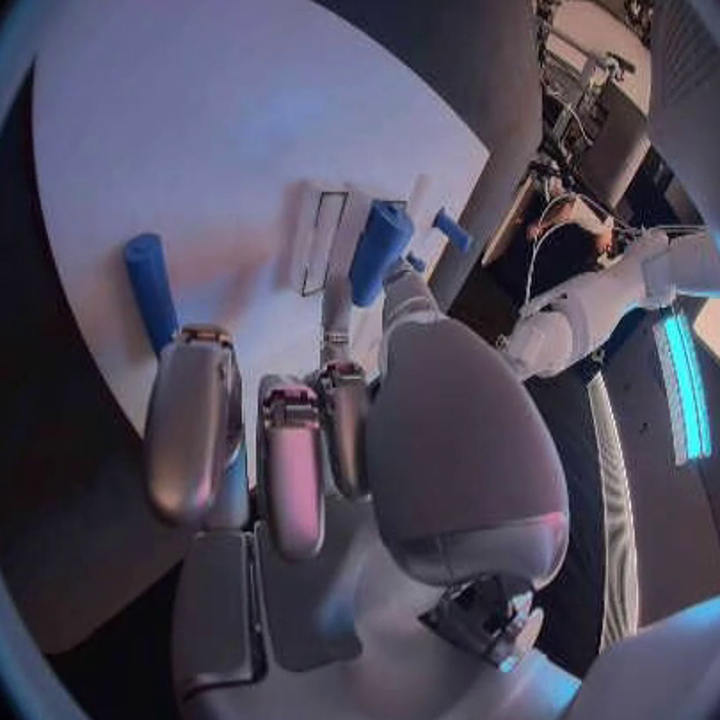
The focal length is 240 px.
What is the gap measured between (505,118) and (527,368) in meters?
0.290

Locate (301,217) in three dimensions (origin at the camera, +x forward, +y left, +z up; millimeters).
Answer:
(120, 33, 62)

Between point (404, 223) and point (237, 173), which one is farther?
point (404, 223)

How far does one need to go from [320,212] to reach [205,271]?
0.199ft

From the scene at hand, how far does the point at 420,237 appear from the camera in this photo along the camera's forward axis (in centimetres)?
22.9

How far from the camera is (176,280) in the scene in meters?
0.086

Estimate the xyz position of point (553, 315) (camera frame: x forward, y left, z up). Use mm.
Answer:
(301, -308, 55)

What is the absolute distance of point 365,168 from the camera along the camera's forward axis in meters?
0.127

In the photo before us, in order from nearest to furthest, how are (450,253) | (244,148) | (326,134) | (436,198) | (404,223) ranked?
(244,148), (326,134), (404,223), (436,198), (450,253)

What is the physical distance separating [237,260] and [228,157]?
0.042 metres

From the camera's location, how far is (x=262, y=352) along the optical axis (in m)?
0.163

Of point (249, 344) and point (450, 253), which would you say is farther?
point (450, 253)

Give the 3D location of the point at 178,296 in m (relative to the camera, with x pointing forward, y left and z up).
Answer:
(0.091, 0.084, 0.023)

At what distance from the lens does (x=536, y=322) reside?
1.005ft

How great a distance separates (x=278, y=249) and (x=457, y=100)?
0.174 meters

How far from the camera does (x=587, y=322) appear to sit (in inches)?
10.98

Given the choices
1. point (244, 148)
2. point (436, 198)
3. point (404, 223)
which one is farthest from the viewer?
point (436, 198)

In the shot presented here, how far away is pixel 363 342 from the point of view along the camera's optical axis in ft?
0.992

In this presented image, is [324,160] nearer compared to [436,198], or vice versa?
[324,160]

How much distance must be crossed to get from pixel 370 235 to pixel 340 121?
0.185ft

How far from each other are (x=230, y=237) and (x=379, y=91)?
99 millimetres

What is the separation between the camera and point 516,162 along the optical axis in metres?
0.362

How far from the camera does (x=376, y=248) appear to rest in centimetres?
14.1
